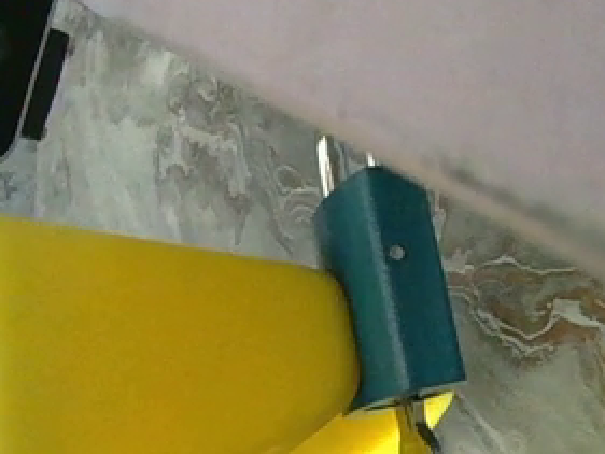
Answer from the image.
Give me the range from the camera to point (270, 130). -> 23.7 centimetres
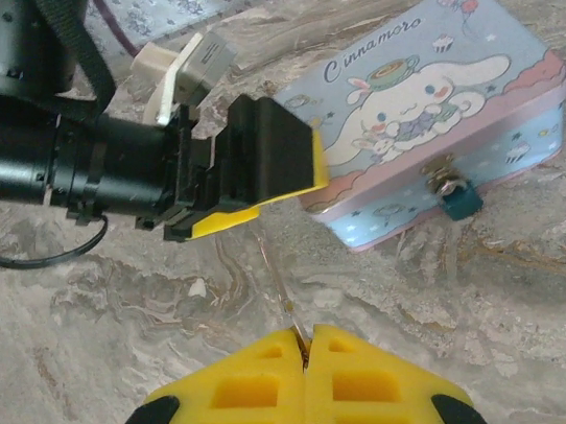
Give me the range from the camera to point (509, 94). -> 22.2 centimetres
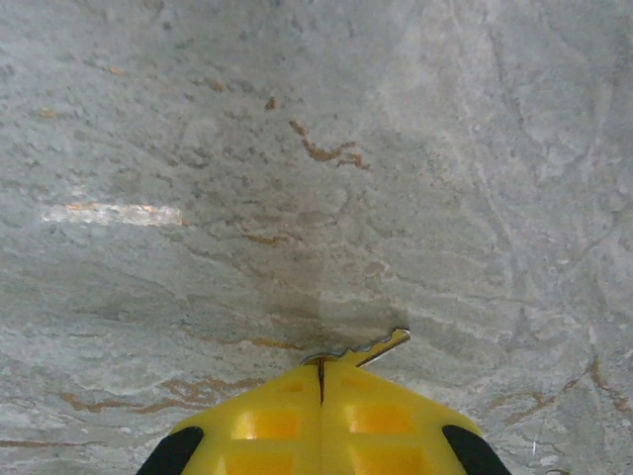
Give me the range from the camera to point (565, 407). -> 10.1 centimetres
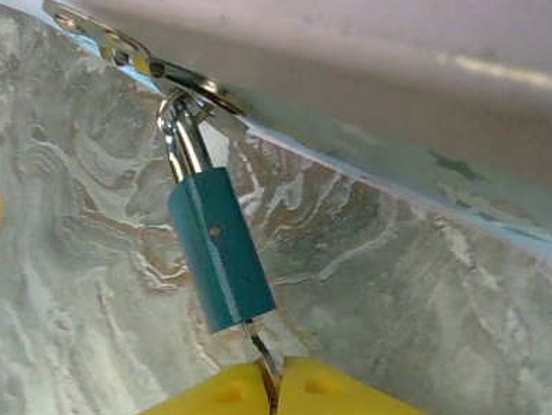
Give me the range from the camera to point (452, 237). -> 10.4 centimetres
